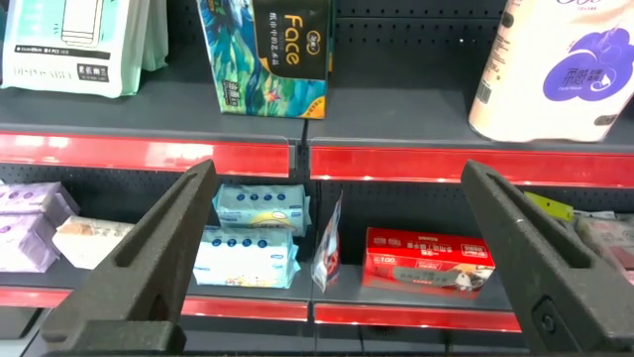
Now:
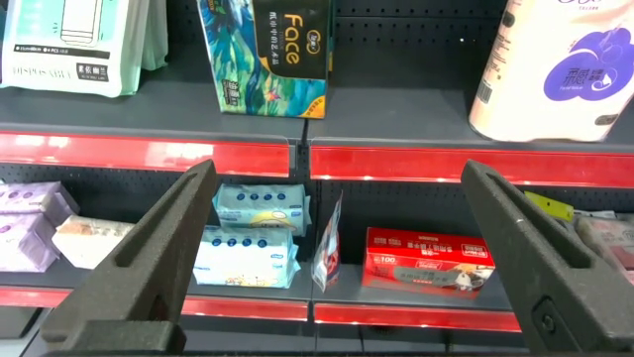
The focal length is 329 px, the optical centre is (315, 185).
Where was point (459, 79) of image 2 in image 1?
[458, 80]
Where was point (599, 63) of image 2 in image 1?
[598, 64]
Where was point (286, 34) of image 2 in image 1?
[286, 34]
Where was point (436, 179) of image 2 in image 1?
[436, 180]
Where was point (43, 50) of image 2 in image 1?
[43, 50]
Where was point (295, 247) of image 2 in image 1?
[295, 247]
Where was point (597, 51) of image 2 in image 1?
[596, 51]
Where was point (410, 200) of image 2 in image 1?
[410, 201]
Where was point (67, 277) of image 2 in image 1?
[68, 277]
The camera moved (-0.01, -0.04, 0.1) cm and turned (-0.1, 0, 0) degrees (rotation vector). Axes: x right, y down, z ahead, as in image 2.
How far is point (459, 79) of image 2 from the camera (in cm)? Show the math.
Match in image 1: (458, 80)
Lens distortion: small
With the camera's turn undone = (458, 80) rotated by (0.1, 0, 0) degrees = (458, 79)
Parallax in x = 458 - 459 = -1 px, too small to triangulate
Depth ≈ 50.8 cm
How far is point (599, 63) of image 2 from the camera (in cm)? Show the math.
Match in image 1: (598, 64)
Lens distortion: small
With the camera's turn undone = (598, 64) rotated by (0.1, 0, 0) degrees = (598, 63)
Parallax in x = 598 - 599 = -1 px, too small to triangulate
Depth ≈ 32.7 cm
